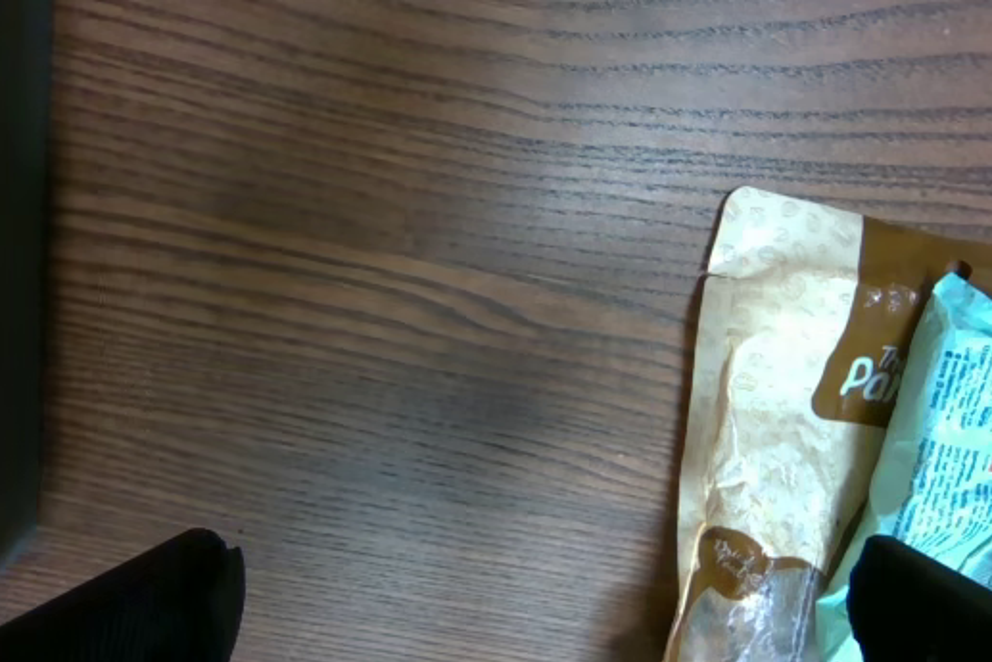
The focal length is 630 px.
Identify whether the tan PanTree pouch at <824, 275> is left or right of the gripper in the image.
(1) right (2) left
1
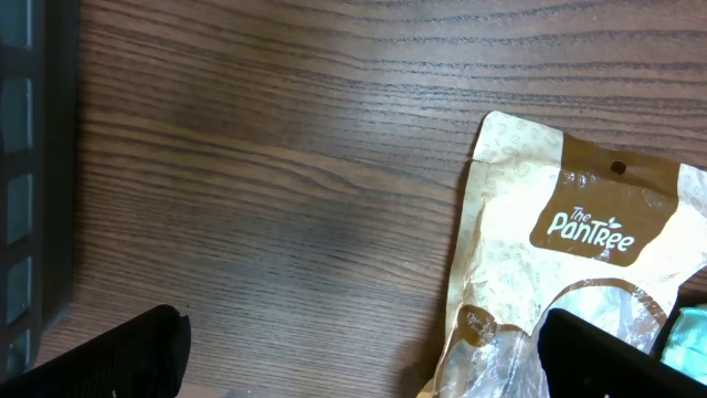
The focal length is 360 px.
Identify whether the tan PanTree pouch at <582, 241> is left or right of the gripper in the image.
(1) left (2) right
2
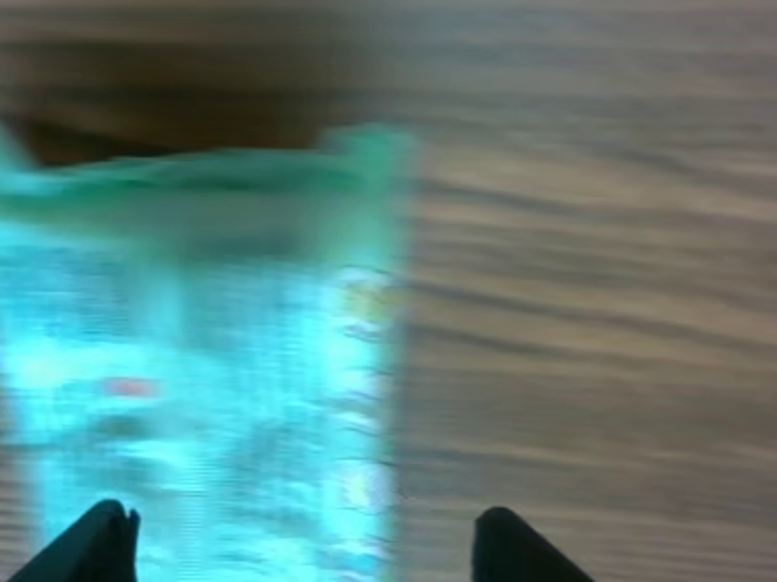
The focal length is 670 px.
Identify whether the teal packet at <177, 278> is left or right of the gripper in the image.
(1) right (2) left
2
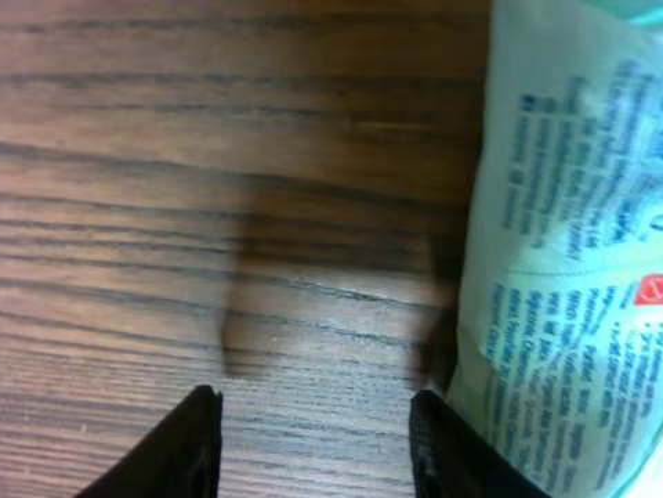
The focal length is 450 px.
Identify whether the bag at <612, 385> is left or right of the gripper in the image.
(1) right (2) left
1
